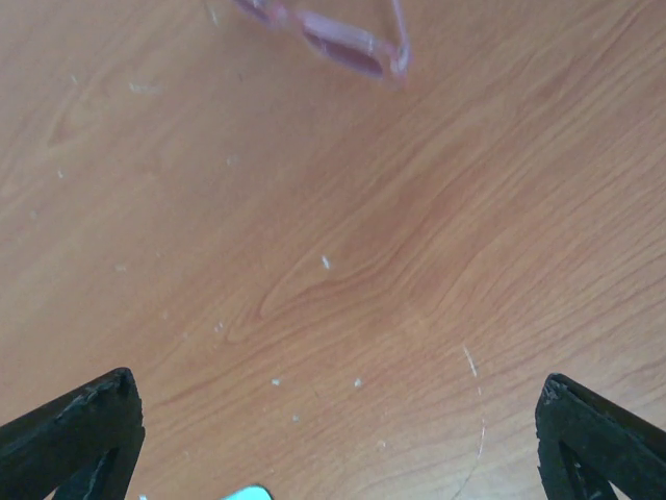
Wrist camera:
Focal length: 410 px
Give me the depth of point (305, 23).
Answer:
Its depth is about 9.8 inches.
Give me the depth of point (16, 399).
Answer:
Its depth is about 11.0 inches.
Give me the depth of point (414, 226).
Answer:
Its depth is about 8.9 inches.
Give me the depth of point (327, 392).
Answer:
Its depth is about 9.0 inches.
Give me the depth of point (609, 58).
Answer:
Its depth is about 8.2 inches.
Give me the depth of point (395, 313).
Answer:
Its depth is about 8.8 inches.
